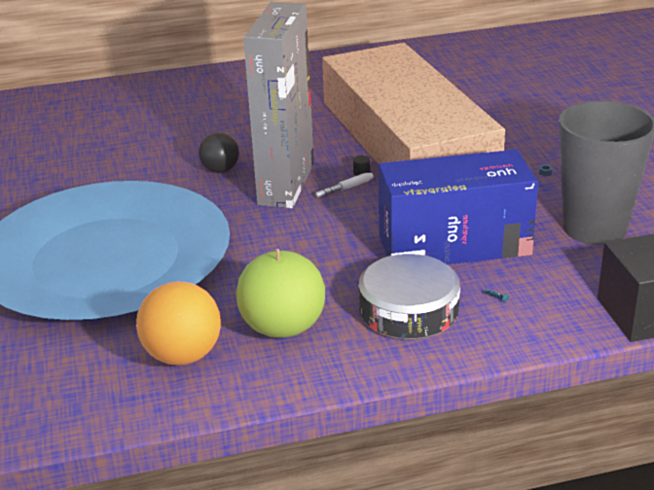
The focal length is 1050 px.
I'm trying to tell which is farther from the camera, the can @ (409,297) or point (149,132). point (149,132)
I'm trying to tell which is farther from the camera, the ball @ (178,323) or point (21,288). point (21,288)
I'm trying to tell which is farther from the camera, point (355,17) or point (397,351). point (355,17)
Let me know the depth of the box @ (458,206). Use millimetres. 928 mm
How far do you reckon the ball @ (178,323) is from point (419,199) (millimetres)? 243 mm
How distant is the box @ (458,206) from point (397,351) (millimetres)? 151 mm
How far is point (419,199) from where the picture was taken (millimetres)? 918 mm
